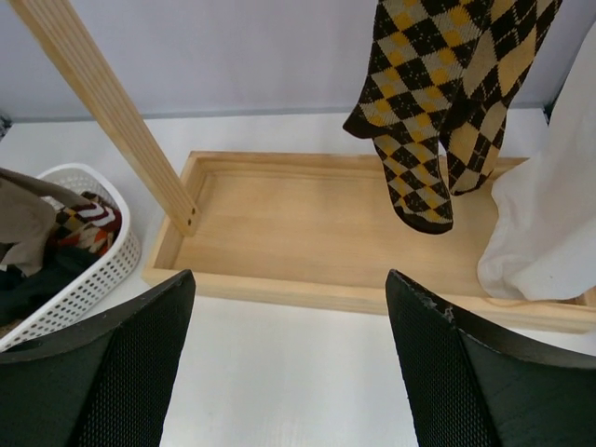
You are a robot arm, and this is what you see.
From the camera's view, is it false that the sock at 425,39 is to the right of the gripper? No
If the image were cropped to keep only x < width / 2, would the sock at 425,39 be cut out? Yes
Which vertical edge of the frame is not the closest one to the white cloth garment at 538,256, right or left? Left
